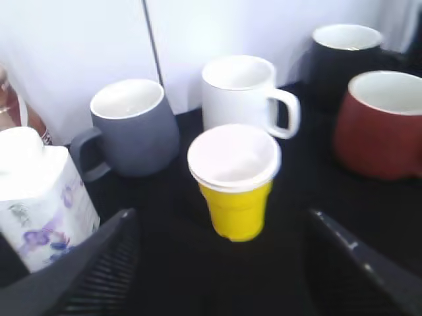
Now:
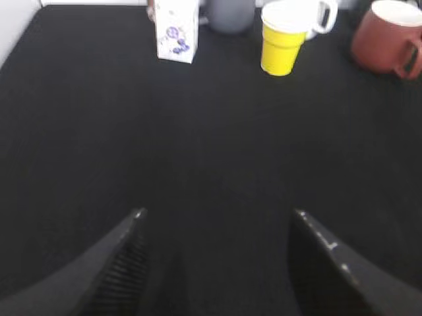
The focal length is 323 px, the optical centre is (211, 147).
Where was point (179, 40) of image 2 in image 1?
[53, 244]
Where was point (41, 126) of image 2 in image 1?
out of view
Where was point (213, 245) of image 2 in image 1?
out of view
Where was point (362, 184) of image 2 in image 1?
out of view
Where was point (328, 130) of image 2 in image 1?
out of view
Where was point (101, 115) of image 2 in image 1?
out of view
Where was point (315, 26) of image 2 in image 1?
[272, 129]
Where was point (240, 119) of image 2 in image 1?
out of view
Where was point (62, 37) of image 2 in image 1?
out of view
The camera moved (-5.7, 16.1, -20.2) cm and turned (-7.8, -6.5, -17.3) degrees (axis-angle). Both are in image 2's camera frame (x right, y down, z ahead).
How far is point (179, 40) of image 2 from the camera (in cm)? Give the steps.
Same point in image 1: (53, 244)
Lens distortion: small
Corrected for the turn = (53, 244) rotated by (7.8, 6.5, 17.3) degrees = (85, 153)
Shift in y = 153 - 40 = 113 px
Pixels from centre = 153 - 147 = 6 px
Depth = (focal length * move down - pixels from centre * move ahead) / shift = (323 * 16.1 - 6 * (-20.2)) / 113 = (5200.3 - (-121.2)) / 113 = 5321.5 / 113 = 47.1 cm
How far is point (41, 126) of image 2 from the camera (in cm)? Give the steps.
Same point in image 1: out of view, so can't triangulate
Depth ~ 38.2 cm
